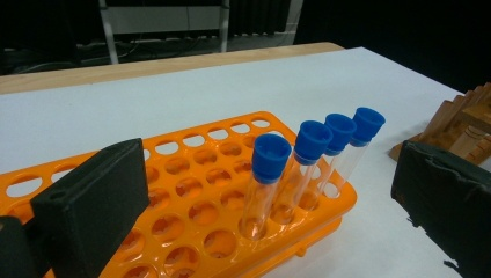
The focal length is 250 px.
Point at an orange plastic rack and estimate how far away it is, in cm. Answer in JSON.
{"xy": [184, 242], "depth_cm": 14.1}
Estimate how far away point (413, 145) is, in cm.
7.7
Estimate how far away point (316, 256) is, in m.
0.19
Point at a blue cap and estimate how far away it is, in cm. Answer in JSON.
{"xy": [271, 146], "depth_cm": 11.1}
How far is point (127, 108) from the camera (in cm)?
30.9
